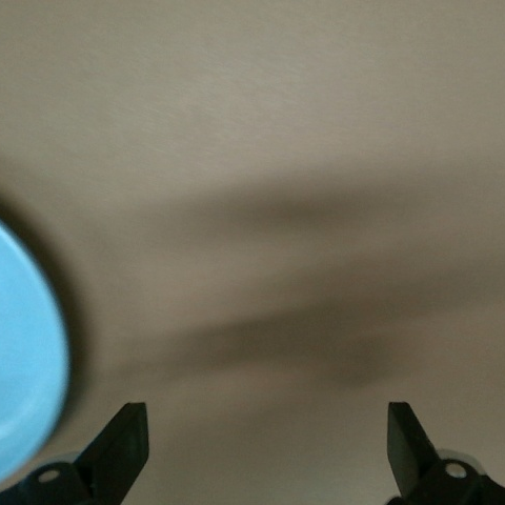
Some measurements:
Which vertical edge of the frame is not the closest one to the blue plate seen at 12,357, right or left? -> Right.
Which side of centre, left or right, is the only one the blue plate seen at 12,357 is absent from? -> Right.
